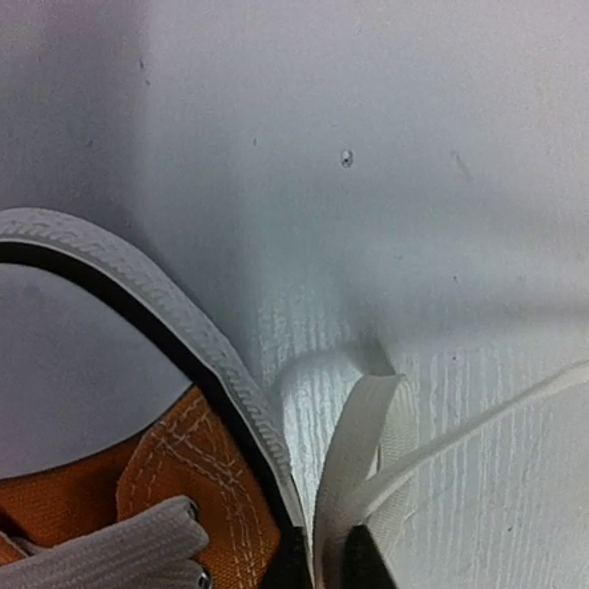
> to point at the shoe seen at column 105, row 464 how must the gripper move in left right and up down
4.2 cm left, 3.0 cm up
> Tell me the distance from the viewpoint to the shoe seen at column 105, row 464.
7.4 cm
